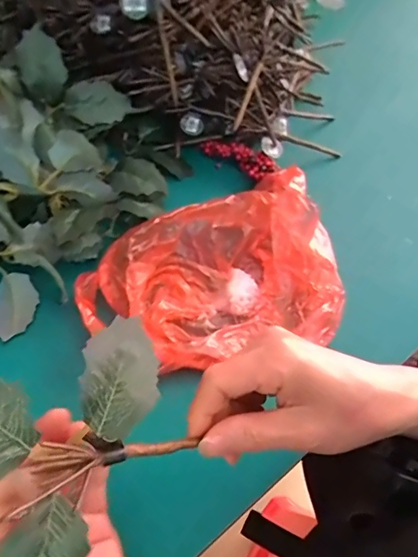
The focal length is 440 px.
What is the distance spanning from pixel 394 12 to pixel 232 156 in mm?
487

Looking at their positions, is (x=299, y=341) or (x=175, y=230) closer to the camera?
(x=299, y=341)

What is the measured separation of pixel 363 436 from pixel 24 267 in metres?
0.303

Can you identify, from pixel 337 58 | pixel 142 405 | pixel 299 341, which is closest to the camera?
pixel 142 405

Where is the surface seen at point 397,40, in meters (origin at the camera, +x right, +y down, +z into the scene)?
(0.336, -0.423, 0.784)

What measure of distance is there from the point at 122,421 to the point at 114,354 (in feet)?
0.104

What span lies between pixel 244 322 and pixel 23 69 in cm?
29.5

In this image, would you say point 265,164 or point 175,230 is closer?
point 175,230

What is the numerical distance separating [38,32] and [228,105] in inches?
7.48

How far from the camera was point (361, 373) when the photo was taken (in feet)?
0.824

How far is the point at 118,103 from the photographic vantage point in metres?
0.415

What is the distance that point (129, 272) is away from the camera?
1.198 ft

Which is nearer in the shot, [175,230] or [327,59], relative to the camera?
[175,230]

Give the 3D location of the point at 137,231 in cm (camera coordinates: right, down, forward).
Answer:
(-6.1, -4.0, 37.8)

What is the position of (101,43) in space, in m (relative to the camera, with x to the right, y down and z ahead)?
(-0.106, -0.231, 0.433)

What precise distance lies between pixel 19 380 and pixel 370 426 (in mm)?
278

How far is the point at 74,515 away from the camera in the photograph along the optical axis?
0.620 feet

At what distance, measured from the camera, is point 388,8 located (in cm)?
73.2

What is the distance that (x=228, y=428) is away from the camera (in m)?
0.234

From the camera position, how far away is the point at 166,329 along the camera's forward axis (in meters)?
0.353

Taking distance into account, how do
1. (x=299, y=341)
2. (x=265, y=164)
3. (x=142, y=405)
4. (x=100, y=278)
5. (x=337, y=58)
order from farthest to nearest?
(x=337, y=58) > (x=265, y=164) > (x=100, y=278) > (x=299, y=341) > (x=142, y=405)

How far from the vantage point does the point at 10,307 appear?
379mm

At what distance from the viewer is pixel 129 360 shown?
0.722 feet
